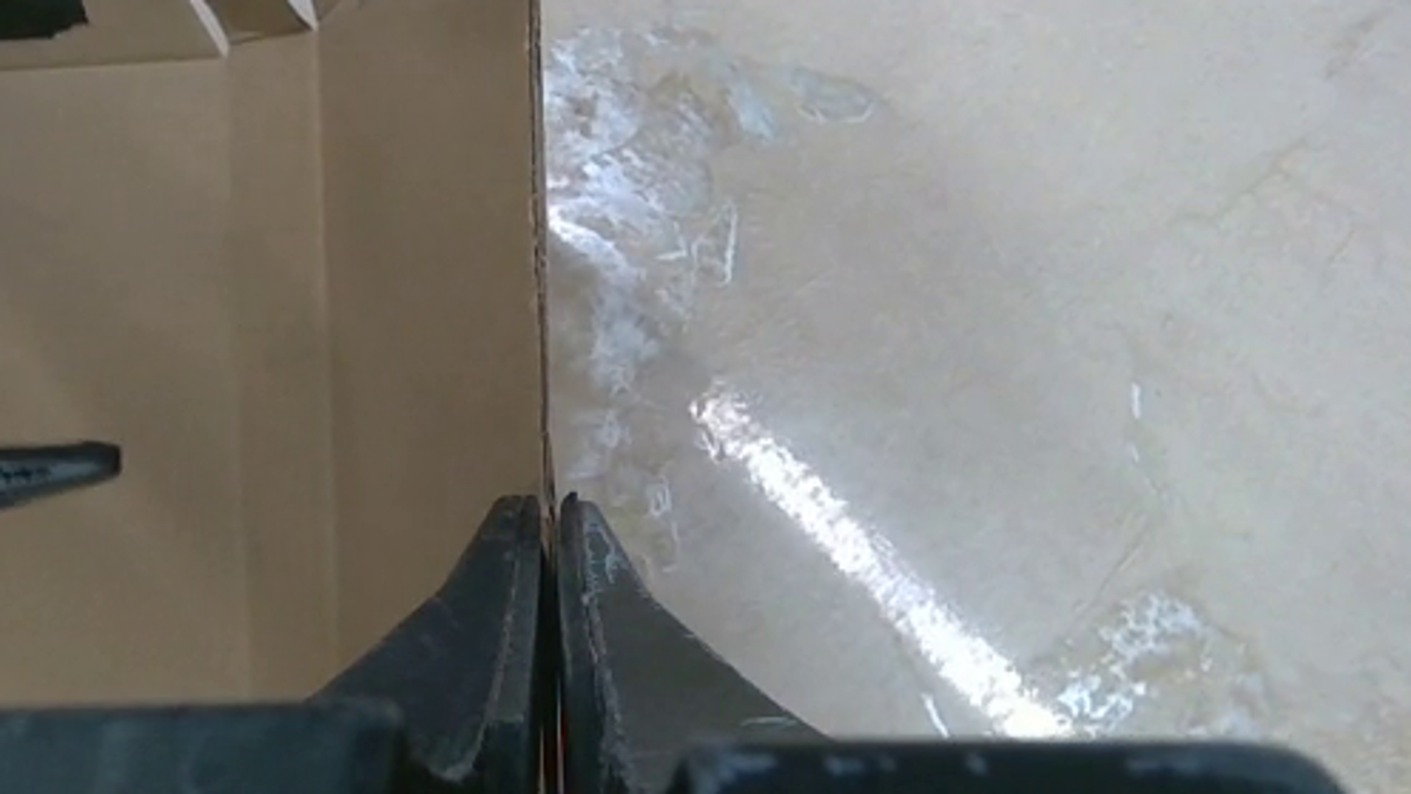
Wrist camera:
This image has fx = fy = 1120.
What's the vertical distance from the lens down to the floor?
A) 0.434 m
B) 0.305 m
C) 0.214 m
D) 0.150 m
B

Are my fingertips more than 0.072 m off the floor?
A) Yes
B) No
A

